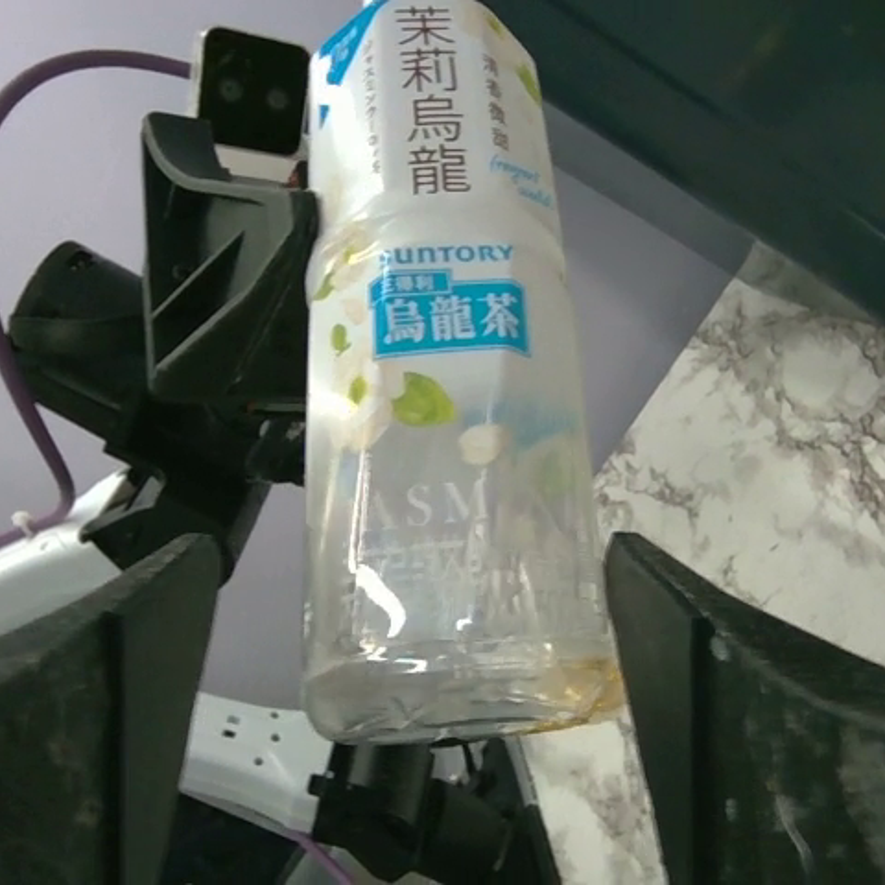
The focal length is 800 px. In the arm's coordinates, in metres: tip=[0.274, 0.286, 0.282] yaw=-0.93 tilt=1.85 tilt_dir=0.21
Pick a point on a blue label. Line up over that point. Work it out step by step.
Blue label: pixel (441, 314)
Where the gripper would land: (407, 546)
Gap right in the picture ≈ 0.036 m
Gap up in the picture ≈ 0.019 m
Picture right, in the arm's axes = (cos(yaw), sin(yaw)) = (cos(-0.93), sin(-0.93)) = (0.598, -0.802)
Picture up, in the arm's axes = (-sin(yaw), cos(yaw)) = (0.802, 0.598)
Move = gap right * picture right + gap up * picture up = 0.036 * (0.598, -0.802) + 0.019 * (0.802, 0.598) = (0.037, -0.018) m
Goal = tip + move = (0.274, 0.286) + (0.037, -0.018) = (0.311, 0.268) m
Length of the move = sqrt(0.037^2 + (-0.018)^2) = 0.041 m
Lined up to begin with (within 0.02 m)? 0.041 >= 0.02, so no
